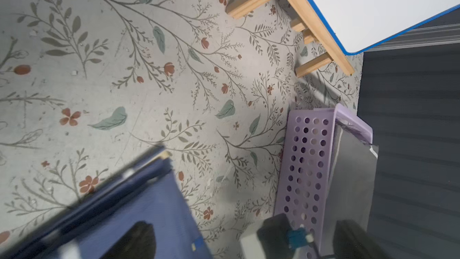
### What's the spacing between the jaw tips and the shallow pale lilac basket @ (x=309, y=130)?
Roughly 0.286 m.

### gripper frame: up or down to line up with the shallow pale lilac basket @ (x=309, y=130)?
Down.

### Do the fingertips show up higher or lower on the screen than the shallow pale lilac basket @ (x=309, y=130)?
Lower.

